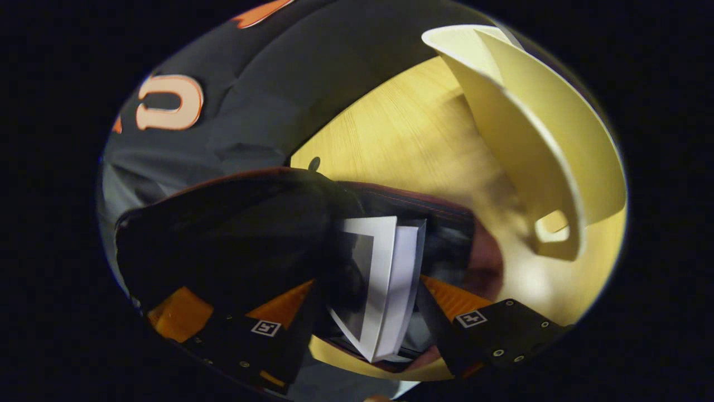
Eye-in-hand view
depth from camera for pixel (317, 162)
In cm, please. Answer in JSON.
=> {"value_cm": 47.3}
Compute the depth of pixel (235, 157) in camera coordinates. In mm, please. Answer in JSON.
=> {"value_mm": 510}
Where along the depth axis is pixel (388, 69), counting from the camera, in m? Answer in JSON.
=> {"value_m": 0.320}
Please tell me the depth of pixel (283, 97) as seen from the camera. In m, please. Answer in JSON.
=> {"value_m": 0.333}
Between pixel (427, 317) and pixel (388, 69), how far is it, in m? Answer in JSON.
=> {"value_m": 0.517}
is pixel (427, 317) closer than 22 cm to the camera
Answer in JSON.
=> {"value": true}
